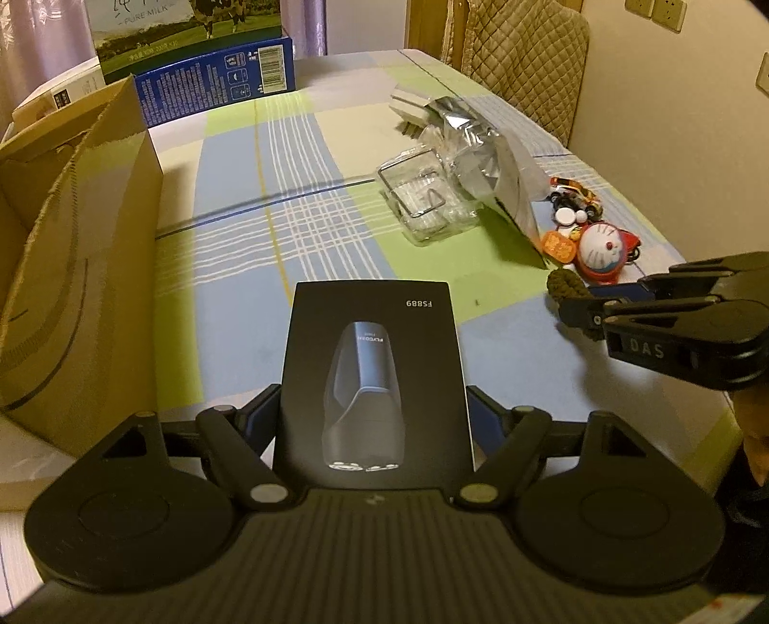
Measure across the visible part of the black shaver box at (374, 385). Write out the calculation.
Physical span ≈ 7.5 cm
Edge pixels: (282, 383), (464, 387)
Span in the image = √((464 − 282)² + (387 − 383)²) = 182 px
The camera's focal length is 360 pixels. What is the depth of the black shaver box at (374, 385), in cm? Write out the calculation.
Distance from the camera = focal length × physical span / span in the image = 360 × 7.5 / 182 = 14.8 cm
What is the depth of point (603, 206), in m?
0.328
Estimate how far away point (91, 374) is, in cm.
12.3
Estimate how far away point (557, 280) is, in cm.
21.6
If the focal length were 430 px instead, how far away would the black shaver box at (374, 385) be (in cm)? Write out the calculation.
Distance from the camera = focal length × physical span / span in the image = 430 × 7.5 / 182 = 17.7 cm
